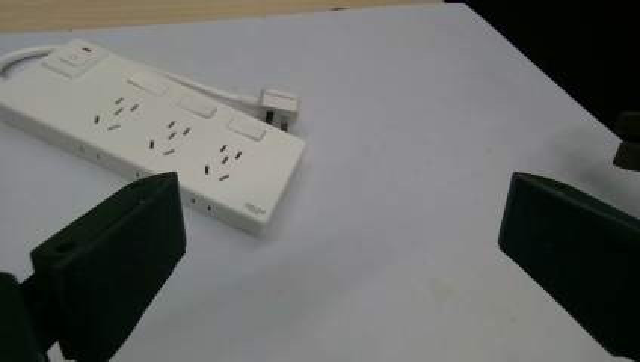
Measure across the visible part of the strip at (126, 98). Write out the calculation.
Physical size ~ 25.3 cm
Endpoints: (20, 50), (294, 174)
Size in pixels = sqrt((294 - 20)**2 + (174 - 50)**2) = 301 px
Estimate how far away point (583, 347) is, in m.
0.27
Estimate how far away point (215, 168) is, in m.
0.24
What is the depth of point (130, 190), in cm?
8.0
